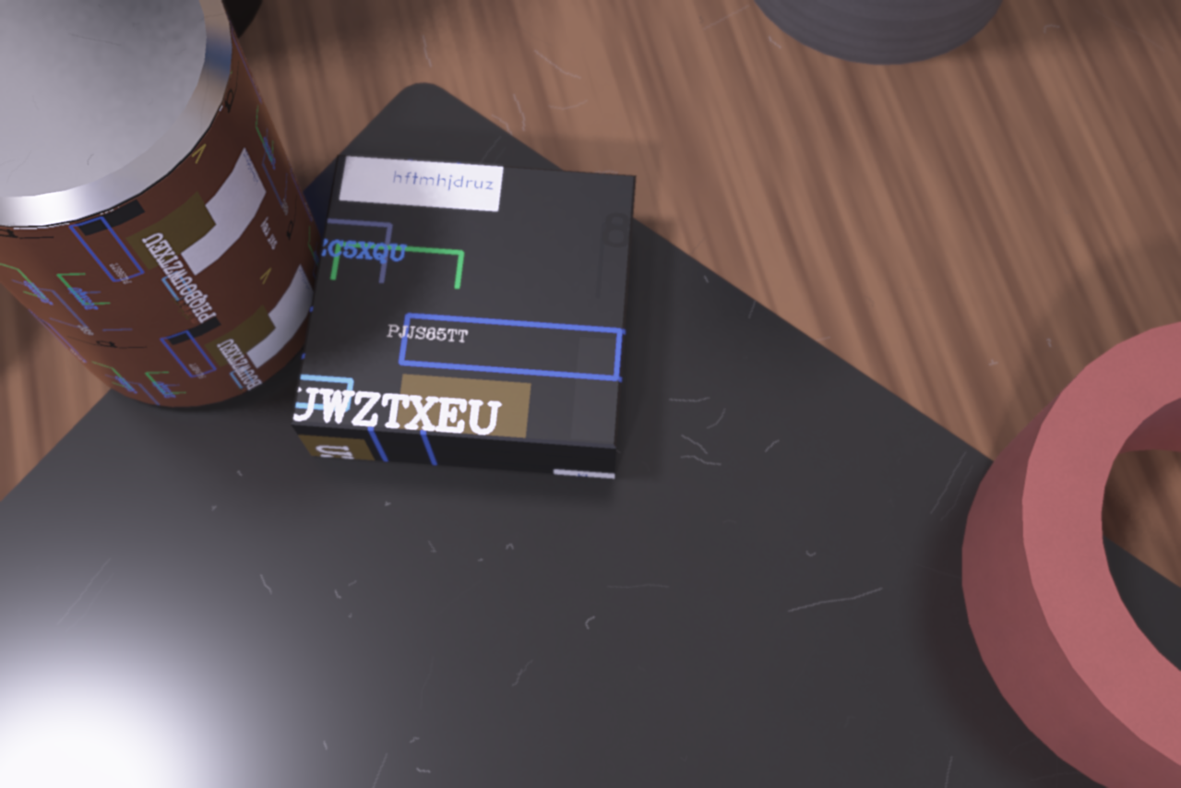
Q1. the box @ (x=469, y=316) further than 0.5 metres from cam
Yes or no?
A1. no

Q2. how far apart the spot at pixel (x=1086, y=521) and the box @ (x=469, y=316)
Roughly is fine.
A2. 0.16 metres

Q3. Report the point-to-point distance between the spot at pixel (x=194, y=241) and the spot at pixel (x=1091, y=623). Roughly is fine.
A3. 0.21 metres

